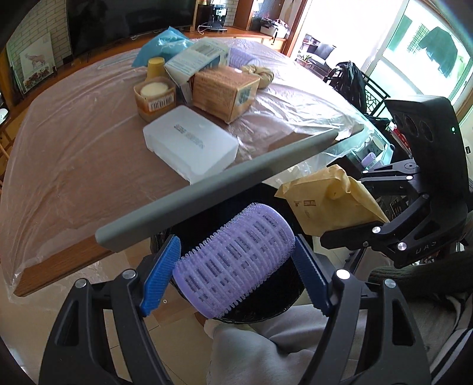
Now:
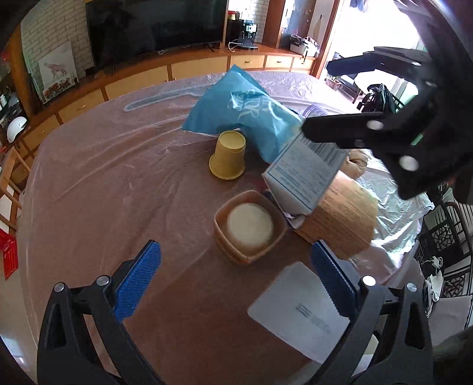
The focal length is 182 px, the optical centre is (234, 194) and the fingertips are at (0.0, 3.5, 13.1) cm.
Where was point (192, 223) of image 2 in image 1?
[128, 107]
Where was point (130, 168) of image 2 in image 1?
[96, 93]
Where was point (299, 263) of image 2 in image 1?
[181, 106]
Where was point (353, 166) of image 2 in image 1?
[256, 75]
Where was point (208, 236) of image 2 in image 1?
[135, 111]
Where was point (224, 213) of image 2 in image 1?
[140, 86]
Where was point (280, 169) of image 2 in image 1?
[174, 61]
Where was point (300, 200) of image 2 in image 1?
[183, 71]
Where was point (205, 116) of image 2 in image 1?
[144, 54]
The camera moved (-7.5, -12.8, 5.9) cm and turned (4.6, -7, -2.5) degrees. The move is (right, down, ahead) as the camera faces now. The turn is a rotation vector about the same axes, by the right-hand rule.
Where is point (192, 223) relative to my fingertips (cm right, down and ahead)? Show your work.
Match in image 1: (128, 107)
Lens distortion: too large to triangulate
Depth ≈ 15.3 cm
Right of the camera ≈ -3.6 cm
Down from the camera ≈ 2.6 cm
From the fingertips = (right, down, depth) − fingertips = (-3.6, 2.6, 15.3) − (0.0, 3.5, 13.1) = (-3.6, -0.9, 2.2) cm
Would closing now pinch that exact spot? no
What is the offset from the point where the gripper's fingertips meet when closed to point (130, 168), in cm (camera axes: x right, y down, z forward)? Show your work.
Match in image 1: (96, 93)
Lens distortion: too large to triangulate
Depth ≈ 17.6 cm
Right of the camera ≈ -11.4 cm
Down from the camera ≈ -2.8 cm
From the fingertips = (right, down, depth) − fingertips = (-11.4, -2.8, 17.6) − (0.0, 3.5, 13.1) = (-11.4, -6.3, 4.5) cm
Would closing now pinch that exact spot? no
